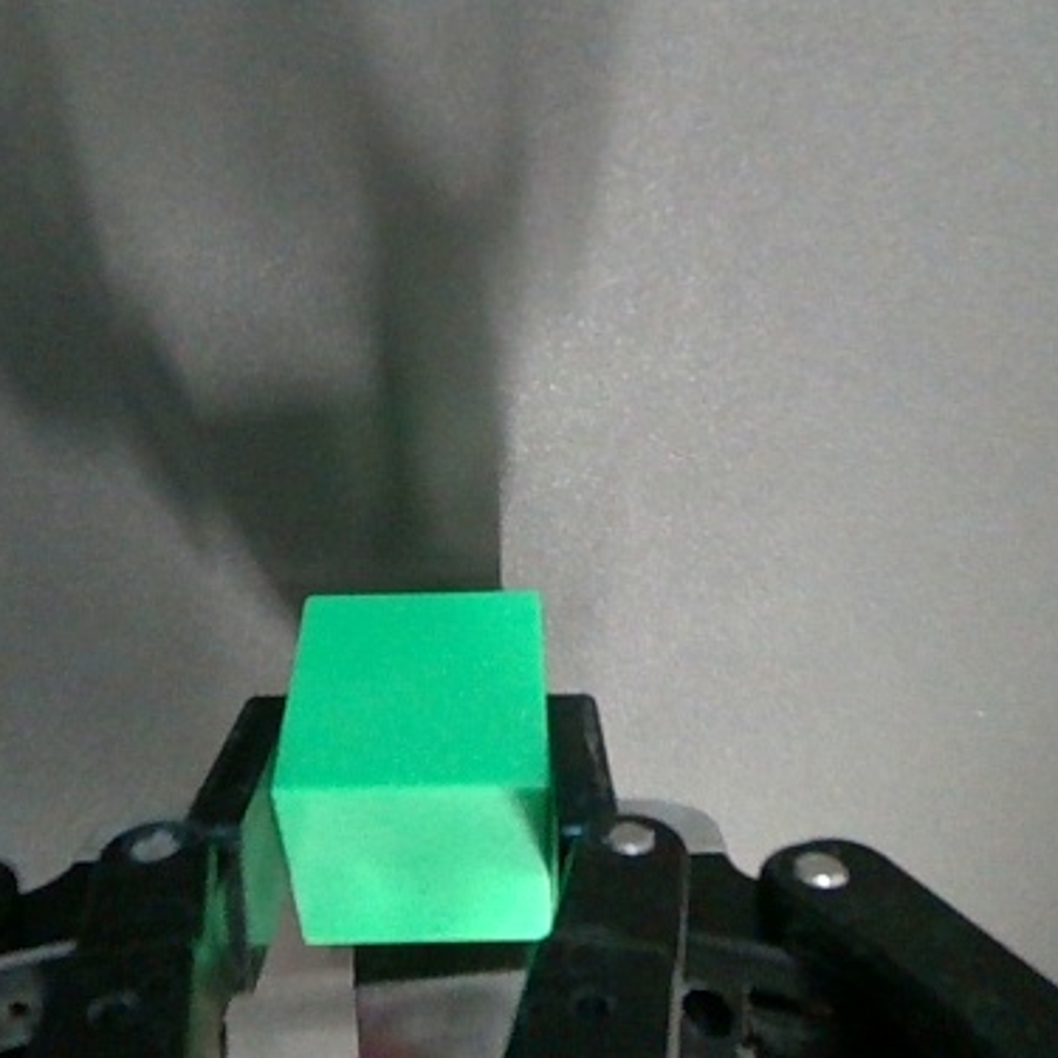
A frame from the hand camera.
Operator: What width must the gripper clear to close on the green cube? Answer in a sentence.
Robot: The true width of the green cube is 3.4 cm.
